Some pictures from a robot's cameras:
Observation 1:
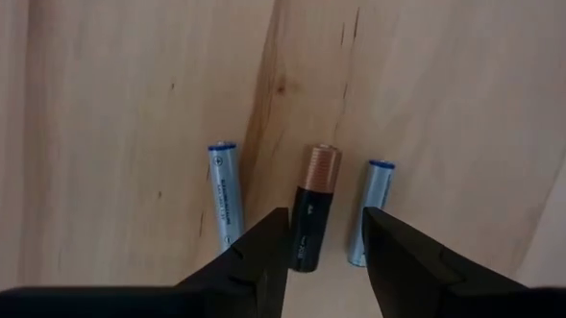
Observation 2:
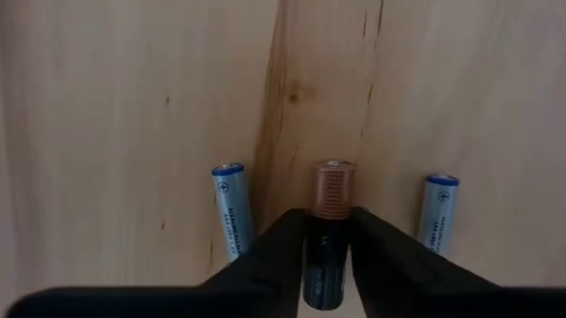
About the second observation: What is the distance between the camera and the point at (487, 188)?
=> about 10.4cm
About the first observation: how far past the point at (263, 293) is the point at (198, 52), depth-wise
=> about 4.8cm
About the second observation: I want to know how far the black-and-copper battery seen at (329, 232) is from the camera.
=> about 8.8cm
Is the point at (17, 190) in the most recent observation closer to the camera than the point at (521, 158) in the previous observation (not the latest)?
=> yes
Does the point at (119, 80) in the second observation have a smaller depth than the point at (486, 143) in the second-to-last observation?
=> yes
